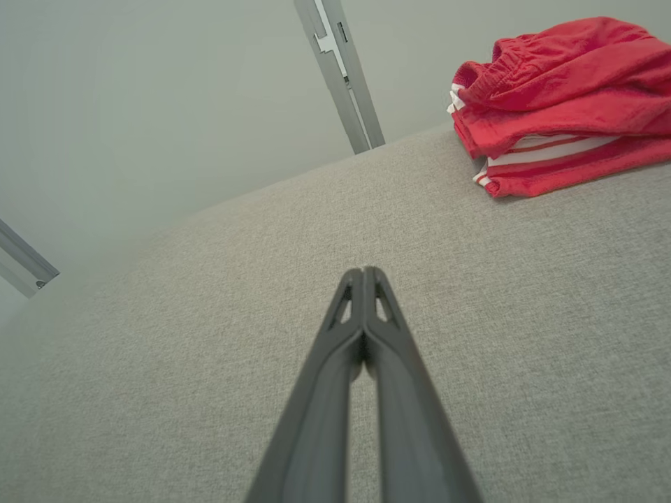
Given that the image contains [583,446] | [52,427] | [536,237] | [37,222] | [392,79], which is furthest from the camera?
[37,222]

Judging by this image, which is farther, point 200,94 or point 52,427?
point 200,94

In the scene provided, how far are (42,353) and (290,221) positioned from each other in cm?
30.9

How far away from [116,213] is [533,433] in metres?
1.021

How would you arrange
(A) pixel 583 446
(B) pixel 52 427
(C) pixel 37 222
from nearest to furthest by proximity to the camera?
(A) pixel 583 446 → (B) pixel 52 427 → (C) pixel 37 222

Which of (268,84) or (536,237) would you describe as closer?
(536,237)

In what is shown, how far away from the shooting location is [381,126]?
0.743m

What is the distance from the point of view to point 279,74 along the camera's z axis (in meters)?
0.691

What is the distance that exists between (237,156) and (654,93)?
739mm

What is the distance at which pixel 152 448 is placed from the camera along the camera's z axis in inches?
9.18

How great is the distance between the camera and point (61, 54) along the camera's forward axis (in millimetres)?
686

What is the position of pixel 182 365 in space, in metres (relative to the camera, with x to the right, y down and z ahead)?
(-0.119, 0.089, 0.274)

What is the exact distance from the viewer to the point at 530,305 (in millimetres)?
194

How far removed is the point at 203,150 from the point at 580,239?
2.540 feet

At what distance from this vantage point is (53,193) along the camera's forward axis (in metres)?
0.886

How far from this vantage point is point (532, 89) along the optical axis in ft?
0.816

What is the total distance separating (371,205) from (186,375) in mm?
213

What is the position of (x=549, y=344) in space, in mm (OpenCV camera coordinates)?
(113, 49, 176)

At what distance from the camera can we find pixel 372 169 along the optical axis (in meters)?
0.403

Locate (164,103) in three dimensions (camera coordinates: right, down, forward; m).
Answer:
(-0.358, -0.311, 0.738)

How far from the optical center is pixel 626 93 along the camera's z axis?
8.81 inches

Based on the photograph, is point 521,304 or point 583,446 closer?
point 583,446

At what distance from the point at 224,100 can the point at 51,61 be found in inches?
13.73
